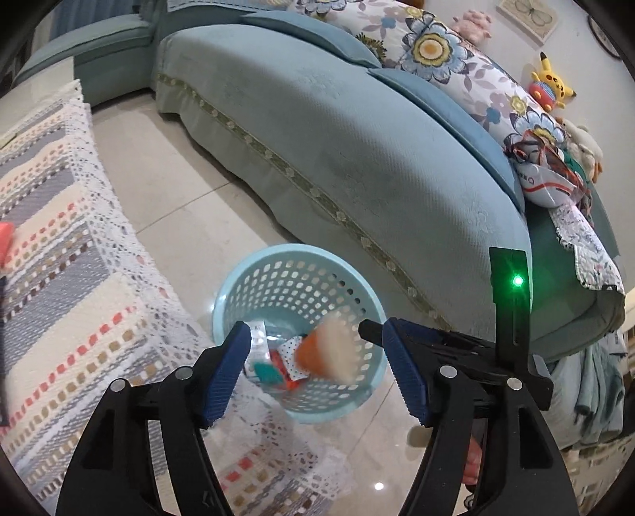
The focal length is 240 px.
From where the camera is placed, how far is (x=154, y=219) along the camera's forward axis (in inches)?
21.93

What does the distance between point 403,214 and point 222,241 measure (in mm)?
455

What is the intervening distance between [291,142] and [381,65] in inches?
25.32

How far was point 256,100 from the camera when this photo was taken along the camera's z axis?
487 mm

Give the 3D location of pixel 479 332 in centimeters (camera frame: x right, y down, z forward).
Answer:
(39.5, 16.8, 48.4)

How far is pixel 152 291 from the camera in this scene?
0.13 metres

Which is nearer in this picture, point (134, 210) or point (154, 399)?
point (154, 399)

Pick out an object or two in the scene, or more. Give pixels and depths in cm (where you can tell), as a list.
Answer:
- orange paper cup [328, 353]
- cloth-covered worktop [60, 246]
- sofa [357, 151]: 43.9 cm
- light blue basket [246, 286]: 36.8 cm
- teal bag [268, 371]: 40.4 cm

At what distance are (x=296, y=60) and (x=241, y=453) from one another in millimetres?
721

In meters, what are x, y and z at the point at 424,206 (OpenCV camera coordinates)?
(0.205, -0.106, 0.426)

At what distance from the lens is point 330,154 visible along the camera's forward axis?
0.48 meters

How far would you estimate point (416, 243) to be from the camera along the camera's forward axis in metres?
0.48

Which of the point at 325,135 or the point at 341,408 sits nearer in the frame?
the point at 341,408

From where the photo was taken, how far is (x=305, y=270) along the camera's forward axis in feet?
1.39

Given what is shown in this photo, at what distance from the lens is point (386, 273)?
1.863 feet

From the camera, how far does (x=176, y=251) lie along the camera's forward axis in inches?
21.54

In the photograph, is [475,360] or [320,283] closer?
[475,360]

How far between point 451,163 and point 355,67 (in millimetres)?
447
